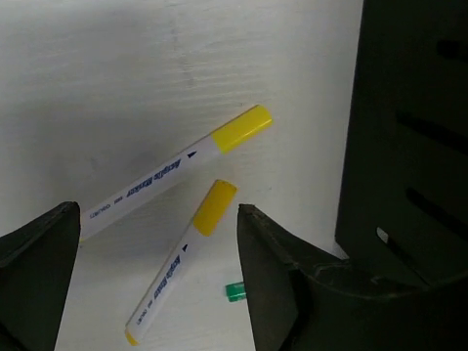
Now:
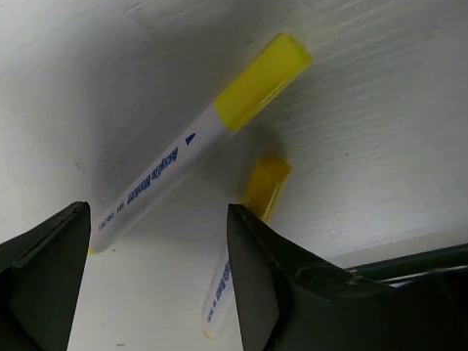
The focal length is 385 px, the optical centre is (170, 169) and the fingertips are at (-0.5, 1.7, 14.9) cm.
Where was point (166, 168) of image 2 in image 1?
[169, 172]
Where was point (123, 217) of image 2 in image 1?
[117, 209]
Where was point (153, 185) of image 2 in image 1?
[155, 183]
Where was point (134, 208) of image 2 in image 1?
[133, 201]
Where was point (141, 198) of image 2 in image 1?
[142, 193]
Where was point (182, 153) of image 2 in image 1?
[184, 163]
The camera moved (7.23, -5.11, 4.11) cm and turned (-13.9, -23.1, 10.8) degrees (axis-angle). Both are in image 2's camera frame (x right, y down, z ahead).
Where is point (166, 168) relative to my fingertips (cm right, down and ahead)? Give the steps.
Match in image 1: (169, 172)
Lens distortion: small
Without the rotation = (169, 172) rotated by (13.9, 23.1, -10.8) degrees = (326, 56)
Parallax in x = 326 - 166 = 160 px
Pixels from centre = 326 - 170 = 156 px
Depth = (focal length * move right - pixels from centre * move ahead) / parallax = (385 * 7.23 - 156 * 4.11) / 160 = (2783.55 - 641.16) / 160 = 2142.39 / 160 = 13.4 cm
Right of the camera = (x - centre x) * depth / focal length = (166 - 170) * 13.4 / 385 = -0.1 cm
Down from the camera = (y - centre y) * depth / focal length = (168 - 169) * 13.4 / 385 = 0.0 cm
From the fingertips = (right, down, depth) - fingertips = (-0.1, 0.0, 13.4) - (-0.5, 1.7, 14.9) = (0.4, -1.7, -1.5) cm
Would closing now pinch that exact spot? no
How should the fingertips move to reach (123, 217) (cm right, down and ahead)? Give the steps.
Match in image 1: (117, 209)
Lens distortion: small
Without the rotation = (117, 209) rotated by (13.9, 23.1, -10.8) degrees = (275, 108)
Parallax in x = 275 - 123 = 152 px
Pixels from centre = 275 - 170 = 105 px
Depth = (focal length * move right - pixels from centre * move ahead) / parallax = (385 * 7.23 - 105 * 4.11) / 152 = (2783.55 - 431.55) / 152 = 2352 / 152 = 15.5 cm
Right of the camera = (x - centre x) * depth / focal length = (123 - 170) * 15.5 / 385 = -1.9 cm
Down from the camera = (y - centre y) * depth / focal length = (217 - 169) * 15.5 / 385 = 1.9 cm
From the fingertips = (right, down, depth) - fingertips = (-1.9, 1.9, 15.5) - (-0.5, 1.7, 14.9) = (-1.4, 0.2, 0.6) cm
Would closing now pinch that exact spot? yes
